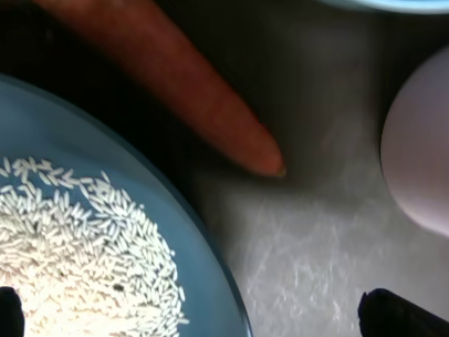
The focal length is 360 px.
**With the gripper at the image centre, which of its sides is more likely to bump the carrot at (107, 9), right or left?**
left

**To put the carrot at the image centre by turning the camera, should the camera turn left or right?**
left

